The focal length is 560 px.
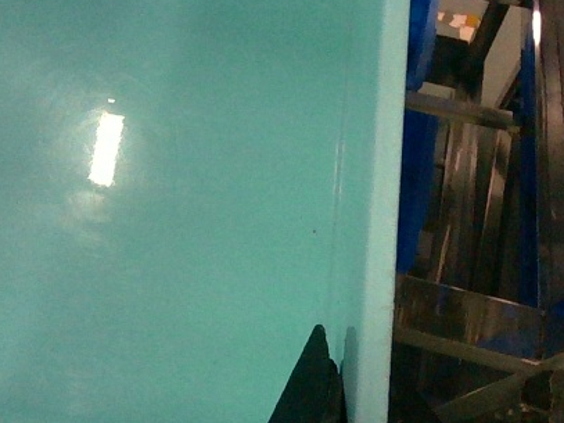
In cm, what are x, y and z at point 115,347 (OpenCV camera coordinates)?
(-5.0, 4.1, 17.0)

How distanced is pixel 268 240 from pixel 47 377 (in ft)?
0.256

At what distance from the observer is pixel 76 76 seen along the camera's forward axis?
0.623 feet

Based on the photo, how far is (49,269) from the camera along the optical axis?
0.583 ft

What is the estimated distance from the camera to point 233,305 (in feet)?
0.563

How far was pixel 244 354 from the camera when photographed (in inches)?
6.57

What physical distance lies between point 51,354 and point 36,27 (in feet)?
0.362

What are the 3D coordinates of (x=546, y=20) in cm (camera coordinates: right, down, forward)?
(28.9, -20.9, 60.2)

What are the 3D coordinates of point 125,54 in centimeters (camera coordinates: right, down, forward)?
(-5.3, -5.3, 19.1)

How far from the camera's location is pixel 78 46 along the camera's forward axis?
192 mm

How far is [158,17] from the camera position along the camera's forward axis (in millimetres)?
192

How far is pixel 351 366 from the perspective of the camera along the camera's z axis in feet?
0.273

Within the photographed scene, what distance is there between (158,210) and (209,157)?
24mm

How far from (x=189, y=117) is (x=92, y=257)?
0.181 ft

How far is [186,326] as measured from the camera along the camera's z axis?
0.171 metres

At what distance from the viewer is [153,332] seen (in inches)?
6.73

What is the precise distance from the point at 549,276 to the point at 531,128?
18.5cm
